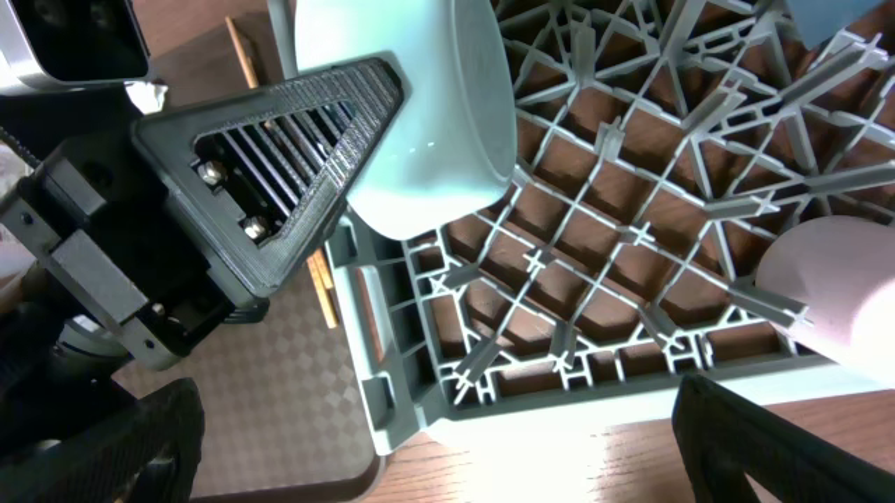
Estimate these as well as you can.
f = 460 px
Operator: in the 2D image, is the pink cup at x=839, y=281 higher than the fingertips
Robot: Yes.
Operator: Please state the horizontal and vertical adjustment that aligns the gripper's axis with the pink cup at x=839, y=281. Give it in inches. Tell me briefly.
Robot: The gripper should go 6.8 in right and 0.9 in down.
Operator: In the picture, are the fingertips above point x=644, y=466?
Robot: Yes.
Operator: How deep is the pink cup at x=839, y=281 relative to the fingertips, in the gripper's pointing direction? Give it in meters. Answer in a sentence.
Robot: Along where the gripper points, the separation between its tips and the pink cup at x=839, y=281 is 0.102 m.
